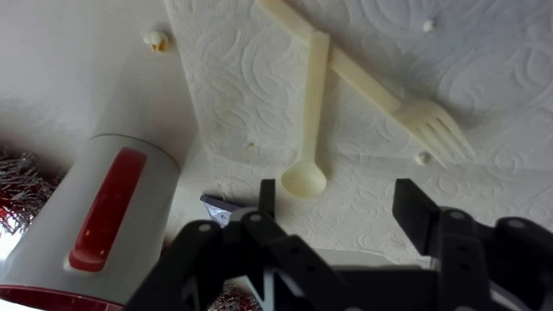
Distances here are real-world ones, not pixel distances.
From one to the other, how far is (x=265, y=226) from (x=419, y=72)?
11.7cm

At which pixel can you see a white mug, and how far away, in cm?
[138, 207], 20.9 cm

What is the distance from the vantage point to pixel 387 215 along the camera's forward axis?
28.6 cm

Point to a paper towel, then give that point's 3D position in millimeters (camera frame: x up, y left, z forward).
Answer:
[242,87], at (41, 21, 183)

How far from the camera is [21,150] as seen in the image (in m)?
0.26

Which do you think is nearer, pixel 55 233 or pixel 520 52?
pixel 520 52

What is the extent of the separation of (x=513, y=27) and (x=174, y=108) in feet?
0.61

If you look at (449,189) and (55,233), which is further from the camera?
(449,189)

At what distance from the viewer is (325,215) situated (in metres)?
0.30

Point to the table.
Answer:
(87,34)

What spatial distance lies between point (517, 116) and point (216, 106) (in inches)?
7.00

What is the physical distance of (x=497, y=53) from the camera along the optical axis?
155 millimetres

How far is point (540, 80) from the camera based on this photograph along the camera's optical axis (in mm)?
163

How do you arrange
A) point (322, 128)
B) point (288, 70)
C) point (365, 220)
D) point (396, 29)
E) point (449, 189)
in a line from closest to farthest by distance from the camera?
point (396, 29)
point (288, 70)
point (322, 128)
point (449, 189)
point (365, 220)

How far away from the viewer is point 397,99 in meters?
0.18

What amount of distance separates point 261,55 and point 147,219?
0.13m

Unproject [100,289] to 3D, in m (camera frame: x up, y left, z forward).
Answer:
(-0.072, 0.097, 0.172)

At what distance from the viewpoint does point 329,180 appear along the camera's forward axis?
249 millimetres

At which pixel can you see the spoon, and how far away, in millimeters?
[312,107], 185 millimeters

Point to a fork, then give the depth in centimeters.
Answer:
(371,87), 16.8 centimeters

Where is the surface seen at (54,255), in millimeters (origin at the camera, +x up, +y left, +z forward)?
(-52, 120, 170)

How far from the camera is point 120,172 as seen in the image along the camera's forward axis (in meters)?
0.18
